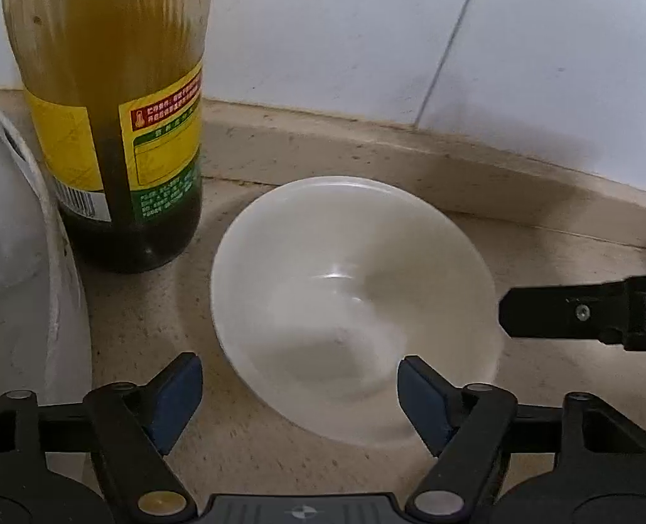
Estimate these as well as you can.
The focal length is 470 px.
What distance is the spot at pixel [446, 400] from the camera at?
A) 23.5 cm B) 10.9 cm
Answer: B
How far does the camera sit from the spot at pixel [383, 39]?
A) 10.5 cm B) 19.6 cm C) 5.6 cm
Answer: B
Along the viewing direction, how far away is the spot at pixel [619, 303]?
A) 5.5 cm B) 11.6 cm
Answer: B
Work out how much farther the spot at pixel [380, 285] lies from the camera than the spot at pixel [67, 151] does.
A) 47.1 cm B) 7.8 cm C) 25.9 cm D) 14.2 cm
Answer: B
